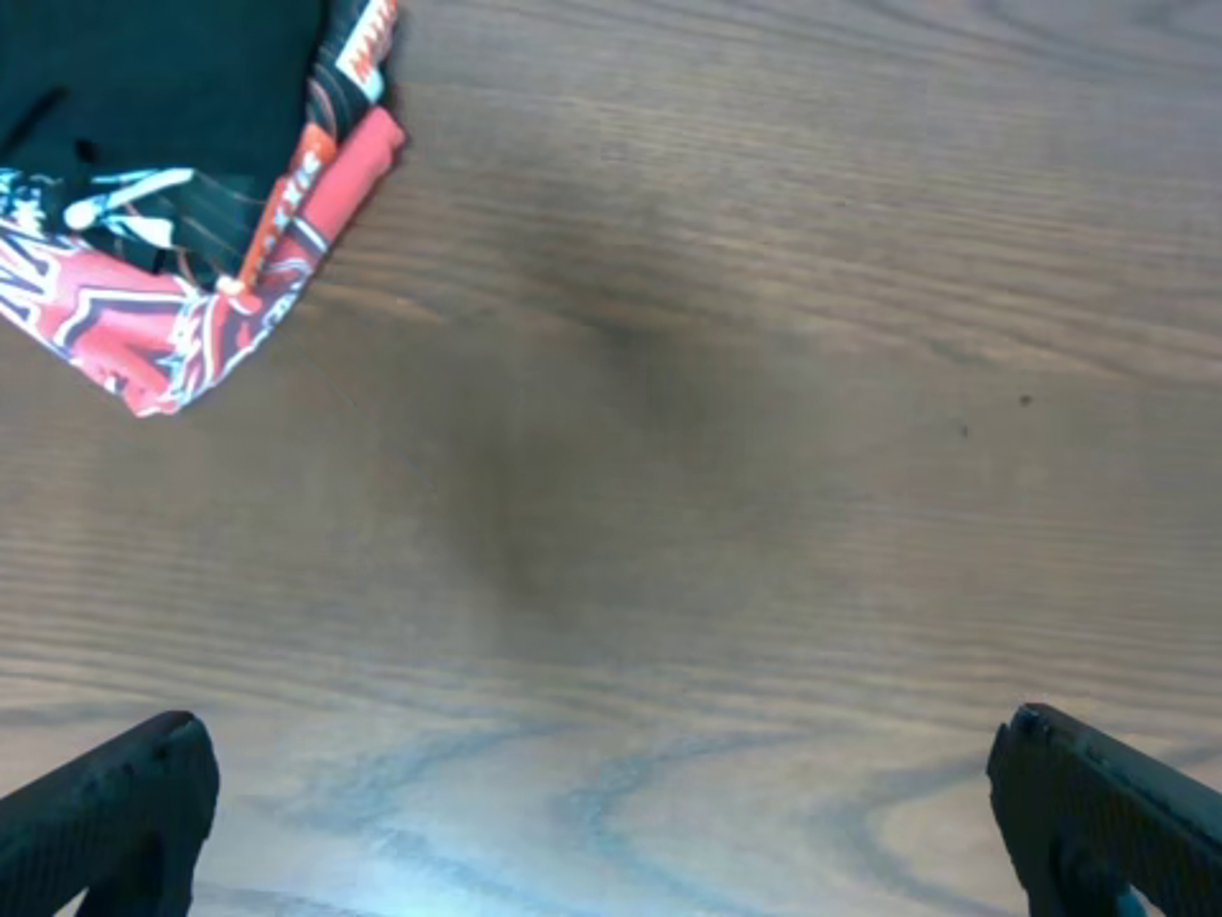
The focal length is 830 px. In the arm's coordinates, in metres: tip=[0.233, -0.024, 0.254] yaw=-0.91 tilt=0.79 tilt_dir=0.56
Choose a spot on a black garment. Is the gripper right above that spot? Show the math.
Black garment: at (49, 87)
Where the gripper would land: (537, 746)
Offset right in the image ≈ -0.195 m
Offset up in the image ≈ 0.229 m
Image right, in the arm's axes = (cos(yaw), sin(yaw)) = (cos(-0.91), sin(-0.91)) = (0.614, -0.790)
Image up, in the arm's axes = (-sin(yaw), cos(yaw)) = (0.790, 0.614)
Move = offset right × image right + offset up × image up = -0.195 × (0.614, -0.790) + 0.229 × (0.790, 0.614) = (0.061, 0.295) m
New position = tip + move = (0.233, -0.024) + (0.061, 0.295) = (0.294, 0.271) m
Distance to move = √(0.061² + 0.295²) = 0.301 m
Lined up (within 0.02 m)? 0.301 ≥ 0.02, so no
